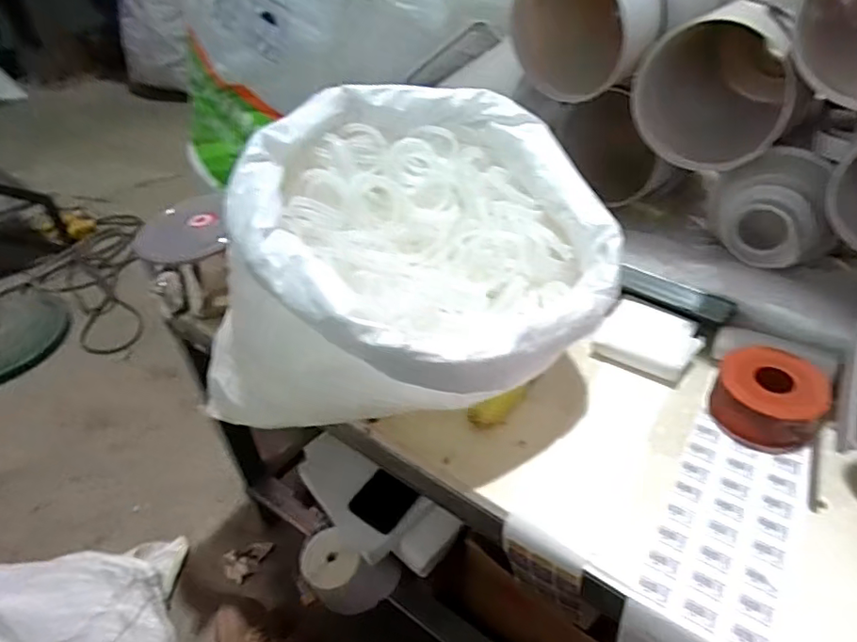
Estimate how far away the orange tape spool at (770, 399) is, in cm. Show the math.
Edge pixels: (707, 401), (832, 400)
Physical size: about 12.7 cm
Apparent size = sqrt((832 - 707)^2 + (401 - 400)^2) = 125 px
Focal length: about 570 px
Depth = focal length * physical size / apparent size = 570 * 12.7 / 125 = 57.9 cm
